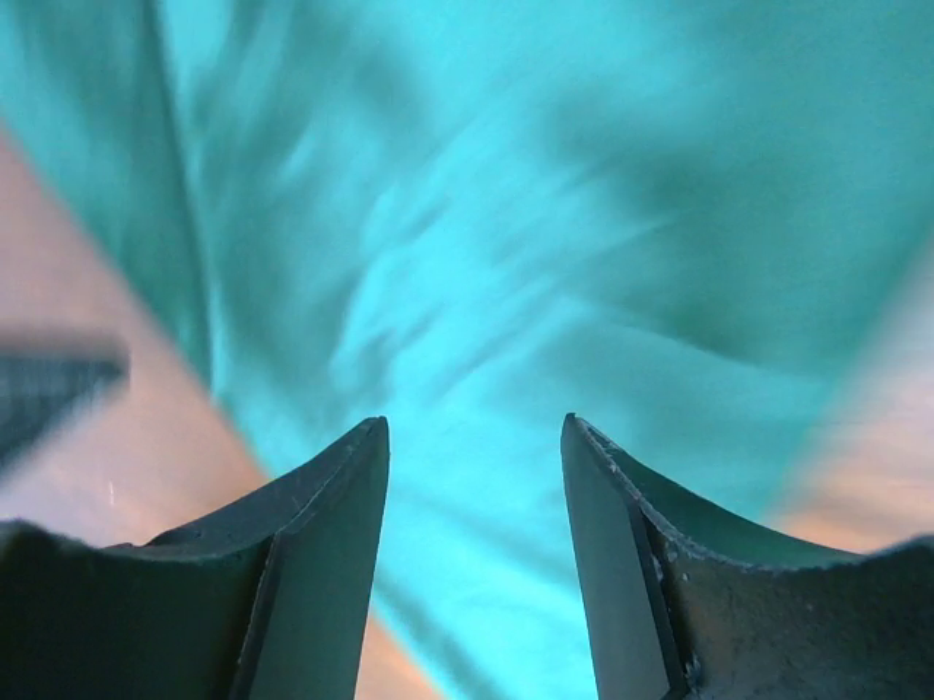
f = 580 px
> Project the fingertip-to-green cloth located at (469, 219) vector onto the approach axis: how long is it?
7.0 centimetres
